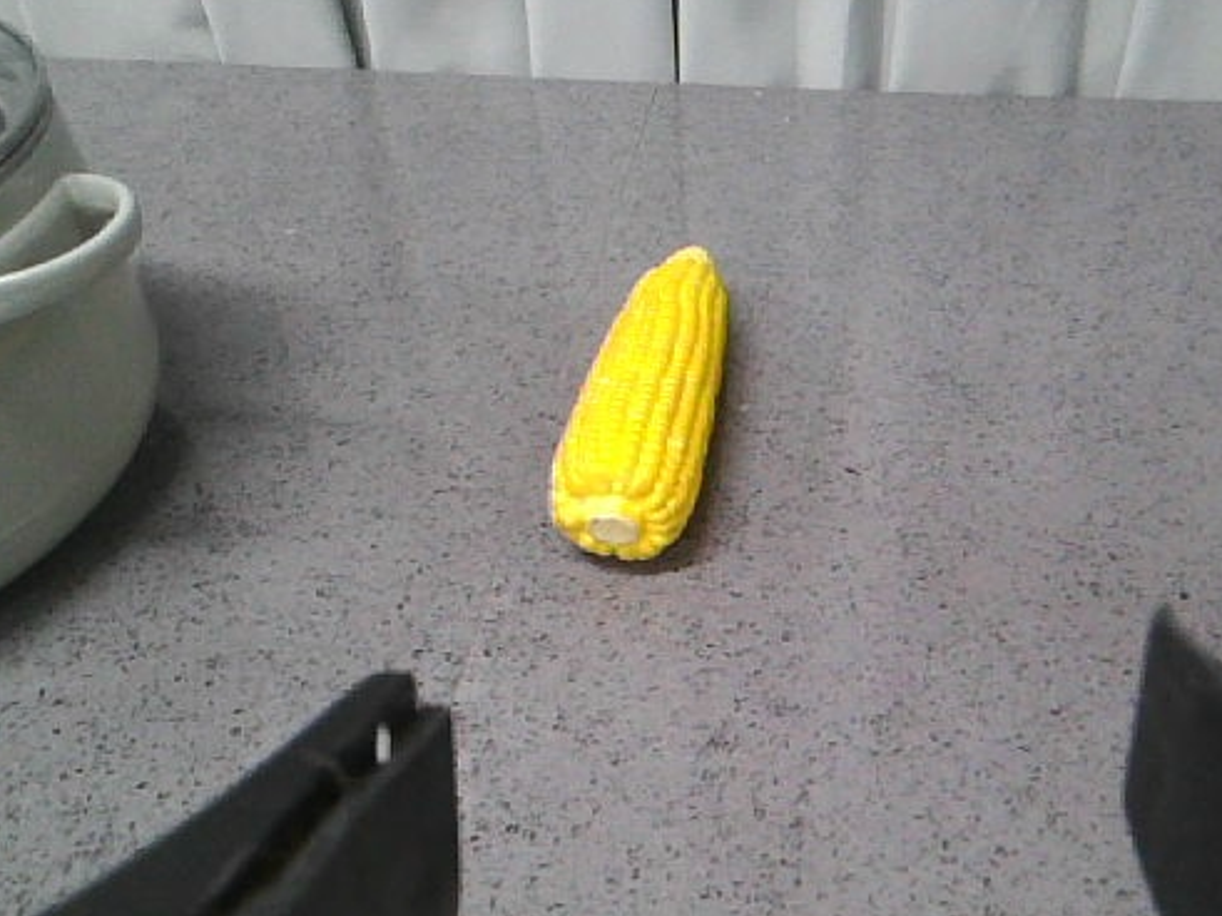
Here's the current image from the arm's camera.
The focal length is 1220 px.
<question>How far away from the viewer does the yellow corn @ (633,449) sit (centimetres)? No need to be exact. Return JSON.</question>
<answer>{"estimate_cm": 41}</answer>
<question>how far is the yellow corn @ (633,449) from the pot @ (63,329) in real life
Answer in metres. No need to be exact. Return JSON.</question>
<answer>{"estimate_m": 0.18}</answer>
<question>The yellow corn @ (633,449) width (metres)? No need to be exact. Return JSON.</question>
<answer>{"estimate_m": 0.05}</answer>
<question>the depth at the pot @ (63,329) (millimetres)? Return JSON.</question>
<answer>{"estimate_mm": 387}</answer>
